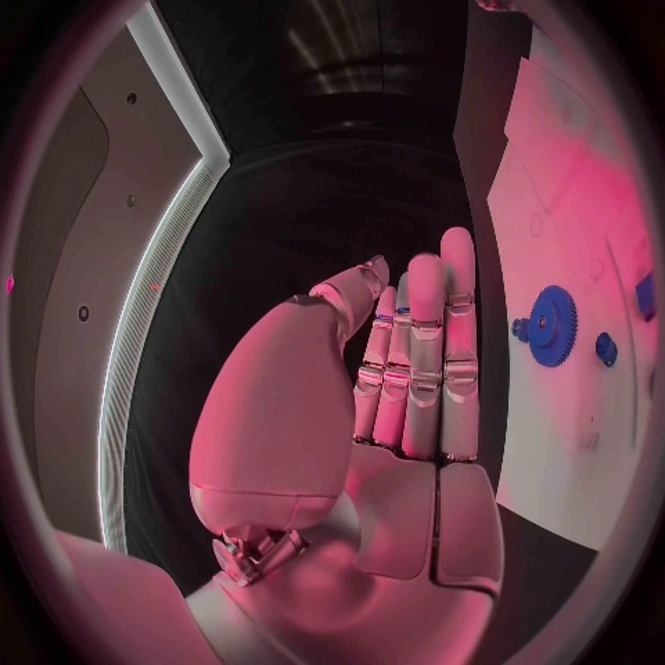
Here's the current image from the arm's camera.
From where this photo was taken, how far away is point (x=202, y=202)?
Approximately 1.057m
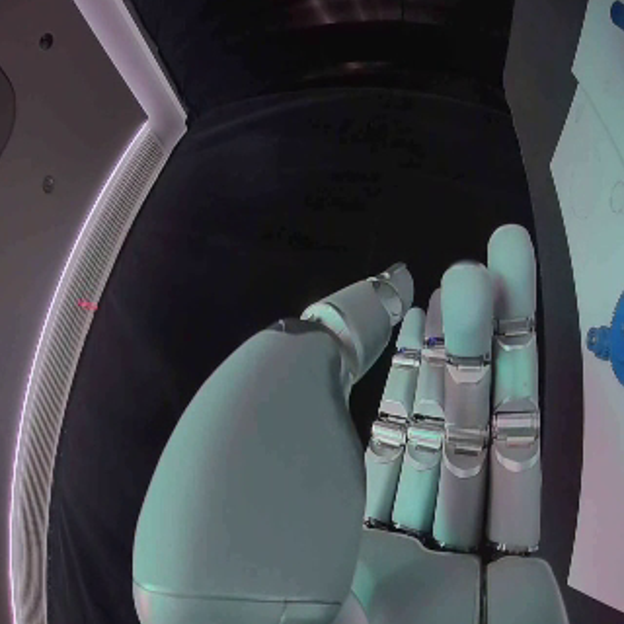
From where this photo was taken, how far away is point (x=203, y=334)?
Approximately 0.786m
